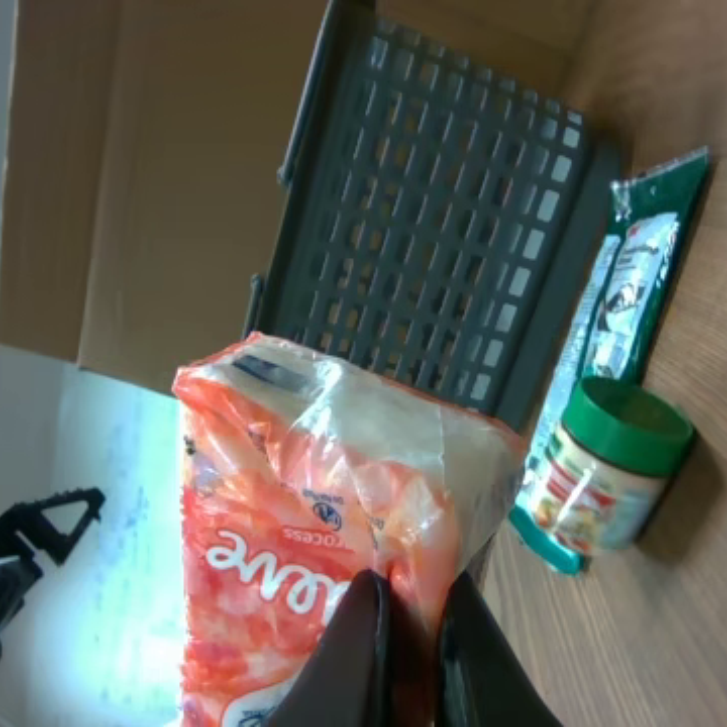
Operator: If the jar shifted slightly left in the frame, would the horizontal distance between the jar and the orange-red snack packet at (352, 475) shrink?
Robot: yes
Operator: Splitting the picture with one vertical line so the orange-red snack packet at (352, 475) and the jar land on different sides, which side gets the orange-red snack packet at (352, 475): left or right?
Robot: left
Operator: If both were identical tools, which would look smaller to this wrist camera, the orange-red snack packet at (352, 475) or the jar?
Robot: the jar
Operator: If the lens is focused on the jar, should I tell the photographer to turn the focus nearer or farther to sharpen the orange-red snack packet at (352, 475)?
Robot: nearer
